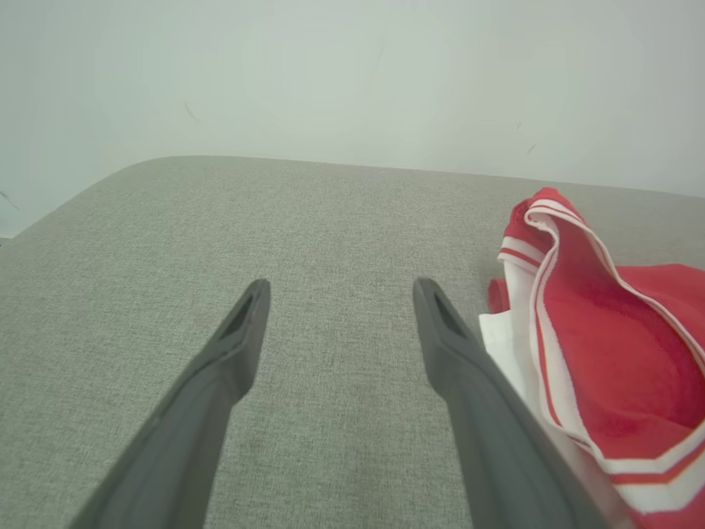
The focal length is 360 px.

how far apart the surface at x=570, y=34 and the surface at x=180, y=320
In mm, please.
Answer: 654 millimeters.
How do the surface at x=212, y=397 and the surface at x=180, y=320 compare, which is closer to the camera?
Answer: The surface at x=212, y=397.
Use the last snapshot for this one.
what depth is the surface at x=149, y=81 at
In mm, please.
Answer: 581 millimeters.
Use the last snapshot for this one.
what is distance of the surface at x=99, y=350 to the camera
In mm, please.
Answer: 202 millimeters.
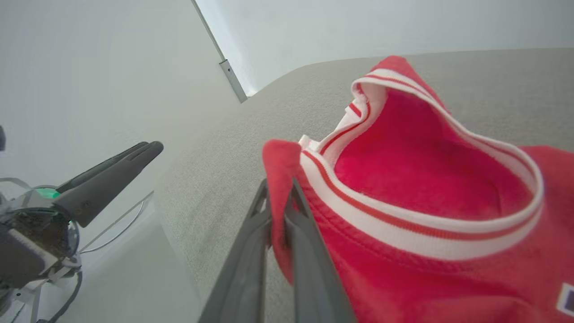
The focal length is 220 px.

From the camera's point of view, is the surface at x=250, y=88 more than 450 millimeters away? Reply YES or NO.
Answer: YES.
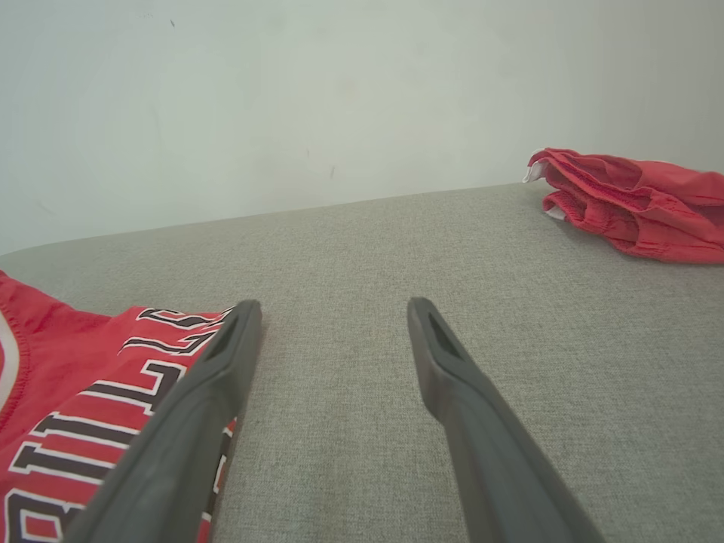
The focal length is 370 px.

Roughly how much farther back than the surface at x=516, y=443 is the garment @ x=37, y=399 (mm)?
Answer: 119 millimeters.
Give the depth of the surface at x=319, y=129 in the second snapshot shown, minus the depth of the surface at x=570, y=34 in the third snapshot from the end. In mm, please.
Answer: -251 millimeters.
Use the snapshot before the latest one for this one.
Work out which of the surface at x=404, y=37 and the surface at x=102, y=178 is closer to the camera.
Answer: The surface at x=102, y=178.
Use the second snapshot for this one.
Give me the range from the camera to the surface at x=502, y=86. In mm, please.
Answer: 205 millimeters.
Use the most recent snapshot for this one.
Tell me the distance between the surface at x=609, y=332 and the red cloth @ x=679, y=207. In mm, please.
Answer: 108 millimeters.
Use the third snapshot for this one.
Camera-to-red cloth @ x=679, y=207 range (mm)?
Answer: 249 millimeters.
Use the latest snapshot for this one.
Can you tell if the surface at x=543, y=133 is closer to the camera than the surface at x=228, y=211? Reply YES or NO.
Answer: YES.
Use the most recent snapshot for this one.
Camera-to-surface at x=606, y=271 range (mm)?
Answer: 260 millimeters.
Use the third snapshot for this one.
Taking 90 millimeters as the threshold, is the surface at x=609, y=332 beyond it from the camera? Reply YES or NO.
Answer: YES.
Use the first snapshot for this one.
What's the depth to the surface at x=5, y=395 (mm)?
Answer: 176 millimeters.
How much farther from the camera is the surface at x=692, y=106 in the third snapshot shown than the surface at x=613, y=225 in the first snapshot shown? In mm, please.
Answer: 194 millimeters.
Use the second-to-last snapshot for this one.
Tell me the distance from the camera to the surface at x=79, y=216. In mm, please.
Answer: 154 millimeters.
